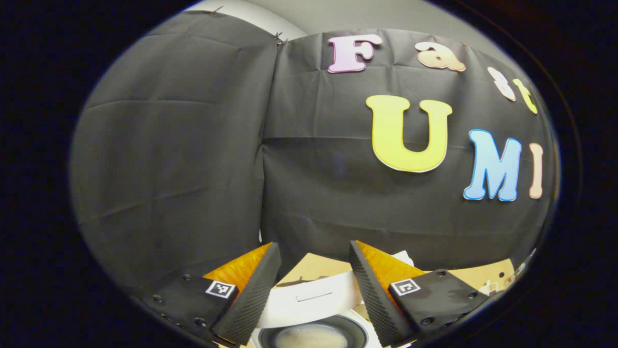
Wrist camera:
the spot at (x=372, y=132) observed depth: 23.0 inches
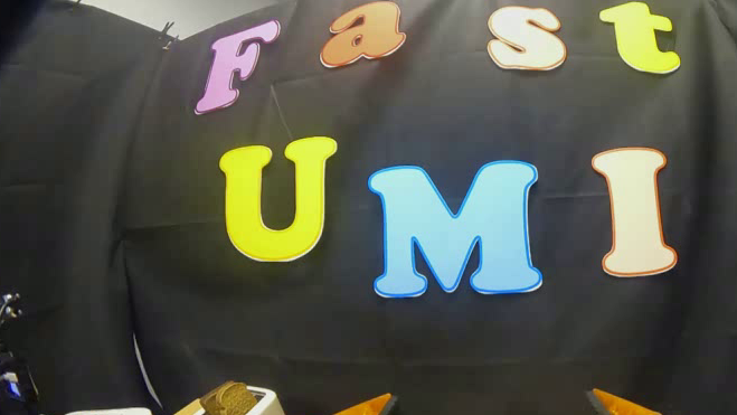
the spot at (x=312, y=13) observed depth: 36.2 inches
